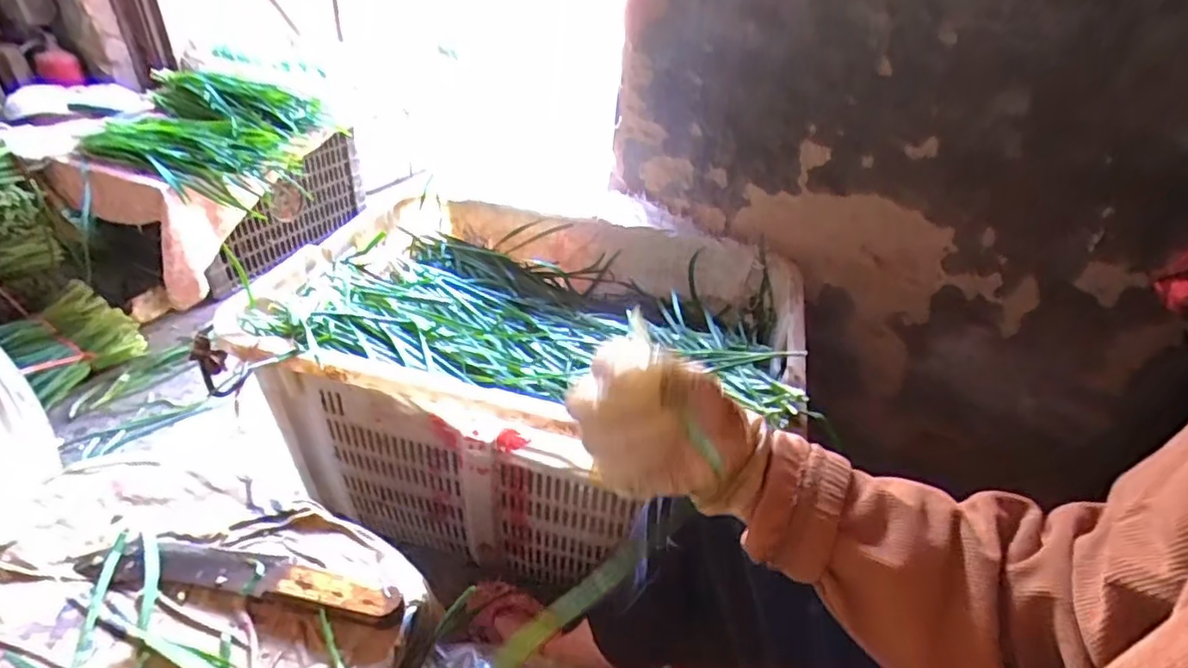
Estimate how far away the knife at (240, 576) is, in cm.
49.1
